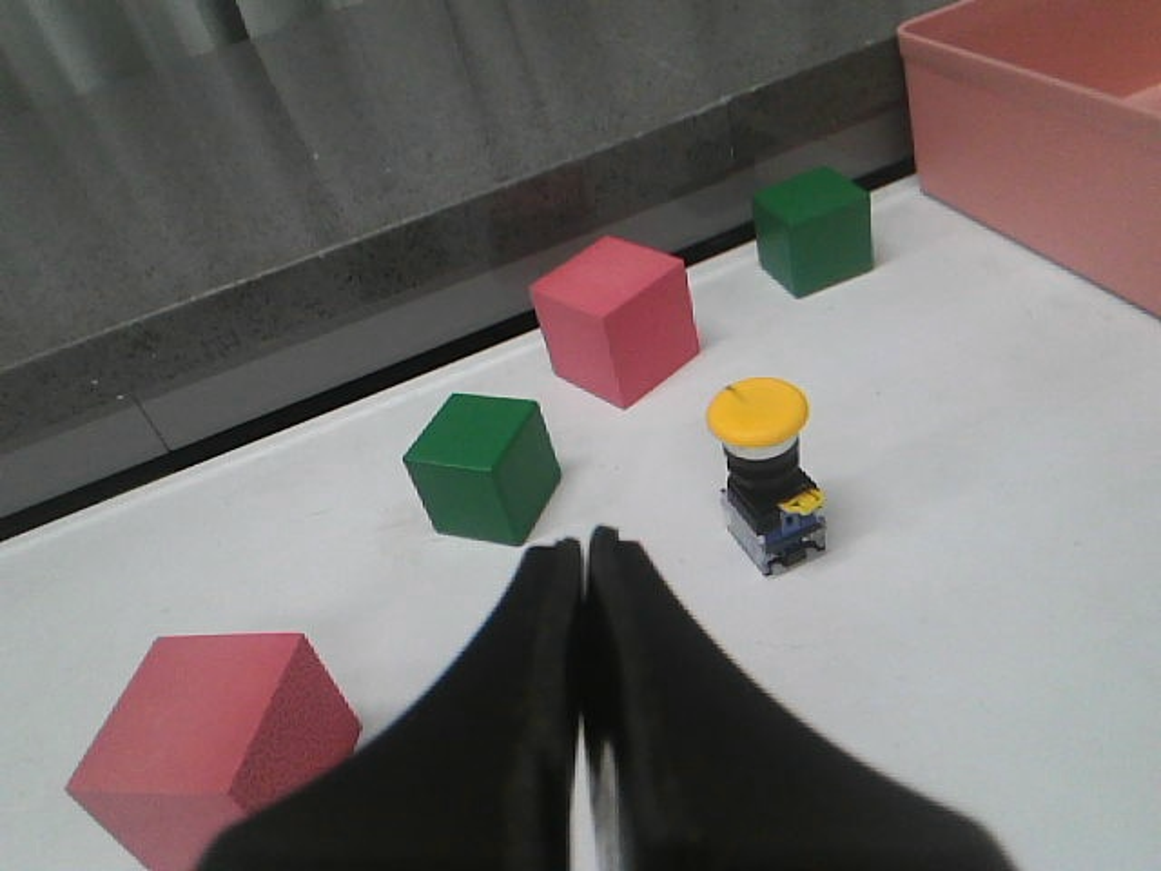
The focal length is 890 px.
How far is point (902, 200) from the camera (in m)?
0.561
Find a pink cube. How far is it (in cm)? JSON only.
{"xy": [224, 721], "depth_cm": 29.4}
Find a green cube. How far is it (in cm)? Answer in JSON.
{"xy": [481, 463], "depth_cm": 38.1}
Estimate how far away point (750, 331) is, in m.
0.495
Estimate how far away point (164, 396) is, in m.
0.498
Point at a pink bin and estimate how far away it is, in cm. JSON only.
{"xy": [1034, 95], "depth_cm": 42.7}
